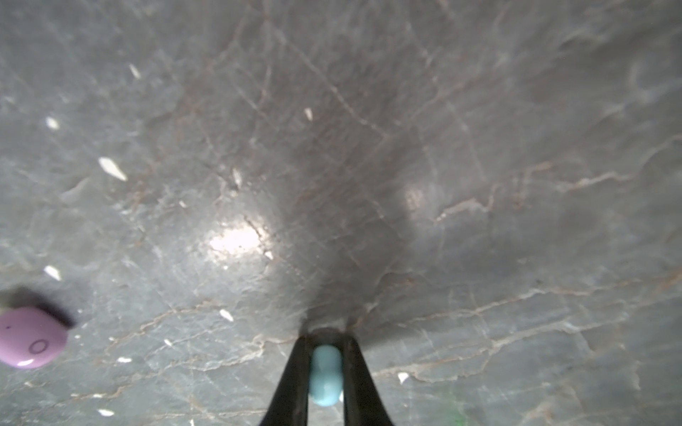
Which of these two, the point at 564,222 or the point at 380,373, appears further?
the point at 380,373

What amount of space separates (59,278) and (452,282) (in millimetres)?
135

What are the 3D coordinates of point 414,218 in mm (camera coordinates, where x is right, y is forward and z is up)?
(25, 68, -1)

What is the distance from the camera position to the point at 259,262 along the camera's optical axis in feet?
0.254

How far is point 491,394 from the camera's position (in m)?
0.110

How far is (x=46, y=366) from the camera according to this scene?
110 millimetres

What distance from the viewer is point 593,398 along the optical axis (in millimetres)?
109

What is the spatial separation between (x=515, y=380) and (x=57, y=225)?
180 mm

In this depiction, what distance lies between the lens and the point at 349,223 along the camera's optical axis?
70mm

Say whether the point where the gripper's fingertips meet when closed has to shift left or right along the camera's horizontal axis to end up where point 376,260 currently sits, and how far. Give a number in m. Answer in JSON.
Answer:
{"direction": "right", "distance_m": 0.017}

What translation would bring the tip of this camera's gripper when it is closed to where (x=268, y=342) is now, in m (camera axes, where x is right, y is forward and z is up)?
(-0.022, 0.002, 0.002)

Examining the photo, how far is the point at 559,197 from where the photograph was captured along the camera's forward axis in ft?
0.210

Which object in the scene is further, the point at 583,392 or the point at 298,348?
the point at 583,392

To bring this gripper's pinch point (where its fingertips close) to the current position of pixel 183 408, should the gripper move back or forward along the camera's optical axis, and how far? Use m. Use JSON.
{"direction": "forward", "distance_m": 0.030}

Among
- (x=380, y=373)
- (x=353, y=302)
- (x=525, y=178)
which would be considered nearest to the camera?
(x=525, y=178)

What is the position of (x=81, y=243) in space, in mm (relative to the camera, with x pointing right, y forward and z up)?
(-78, 76, -9)

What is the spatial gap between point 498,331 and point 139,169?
129mm

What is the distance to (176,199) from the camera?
0.222 ft

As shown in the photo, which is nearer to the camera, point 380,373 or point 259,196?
point 259,196

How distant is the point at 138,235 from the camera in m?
0.074

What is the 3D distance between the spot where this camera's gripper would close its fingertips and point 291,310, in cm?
2.2

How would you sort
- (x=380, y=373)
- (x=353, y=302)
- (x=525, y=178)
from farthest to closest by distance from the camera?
(x=380, y=373)
(x=353, y=302)
(x=525, y=178)

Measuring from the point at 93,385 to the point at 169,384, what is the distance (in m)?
0.039

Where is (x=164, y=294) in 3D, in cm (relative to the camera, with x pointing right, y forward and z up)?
(-5.8, 8.5, -2.7)

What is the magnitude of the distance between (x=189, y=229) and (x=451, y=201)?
76 millimetres

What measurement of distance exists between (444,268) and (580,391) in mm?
100

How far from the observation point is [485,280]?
0.078m
